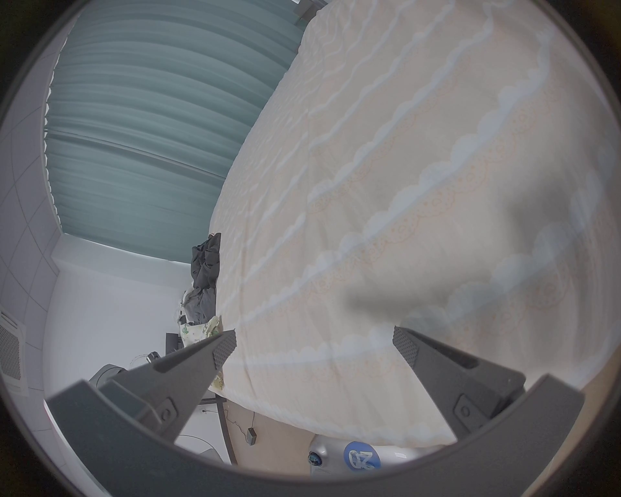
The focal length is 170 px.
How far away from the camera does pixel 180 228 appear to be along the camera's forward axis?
5.910 feet

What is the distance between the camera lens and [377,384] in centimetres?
9.3

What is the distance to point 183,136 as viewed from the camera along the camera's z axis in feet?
3.550

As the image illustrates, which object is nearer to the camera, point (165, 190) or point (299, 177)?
point (299, 177)

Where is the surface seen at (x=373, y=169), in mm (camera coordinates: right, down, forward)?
(57, -71, 137)

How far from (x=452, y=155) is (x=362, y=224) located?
0.087 m

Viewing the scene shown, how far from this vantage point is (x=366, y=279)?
4.83 inches

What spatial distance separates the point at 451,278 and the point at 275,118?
0.661m

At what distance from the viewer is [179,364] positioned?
0.044 m

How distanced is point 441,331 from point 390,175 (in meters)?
0.117

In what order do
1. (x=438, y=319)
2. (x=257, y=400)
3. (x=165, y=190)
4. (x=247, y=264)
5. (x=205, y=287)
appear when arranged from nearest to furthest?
(x=438, y=319)
(x=257, y=400)
(x=247, y=264)
(x=205, y=287)
(x=165, y=190)

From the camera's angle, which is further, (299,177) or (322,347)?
(299,177)

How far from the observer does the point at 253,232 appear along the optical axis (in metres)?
0.341

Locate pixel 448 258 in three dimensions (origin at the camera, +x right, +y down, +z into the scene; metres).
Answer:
(0.081, 0.006, 0.081)

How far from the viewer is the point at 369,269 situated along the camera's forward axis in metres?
0.123

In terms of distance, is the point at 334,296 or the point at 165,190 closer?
the point at 334,296

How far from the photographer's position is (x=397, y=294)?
0.101 m

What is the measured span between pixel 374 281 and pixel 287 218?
0.533 ft

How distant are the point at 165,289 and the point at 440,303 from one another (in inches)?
112.40

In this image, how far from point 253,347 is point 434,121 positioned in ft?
1.177

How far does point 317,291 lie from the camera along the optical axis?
0.528ft

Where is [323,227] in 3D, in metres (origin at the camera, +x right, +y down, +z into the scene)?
(0.014, -0.021, 0.173)

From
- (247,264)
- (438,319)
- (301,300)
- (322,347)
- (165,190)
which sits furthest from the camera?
(165,190)
